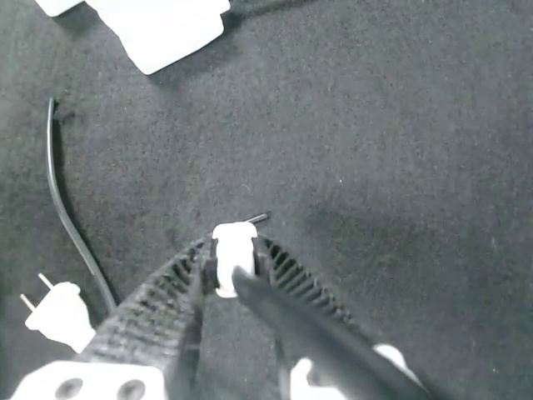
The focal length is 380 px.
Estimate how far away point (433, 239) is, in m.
0.178
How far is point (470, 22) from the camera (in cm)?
19.3
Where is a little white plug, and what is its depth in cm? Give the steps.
Position in the image: (60, 317)
Opposite edges: (46, 337), (73, 283)
Size in pixels = sqrt((73 - 46)**2 + (337 - 283)**2) = 60 px
Physical size ~ 2.8 cm
Distance = focal length * physical size / size in pixels = 380 * 2.8 / 60 = 17.7 cm
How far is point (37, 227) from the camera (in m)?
0.191
